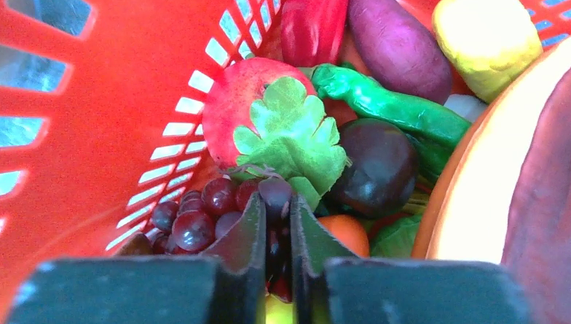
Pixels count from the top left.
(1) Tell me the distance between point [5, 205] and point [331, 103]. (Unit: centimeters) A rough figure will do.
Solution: 18 cm
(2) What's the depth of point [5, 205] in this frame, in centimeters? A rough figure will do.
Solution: 8 cm
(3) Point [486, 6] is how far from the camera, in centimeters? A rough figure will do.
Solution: 18 cm
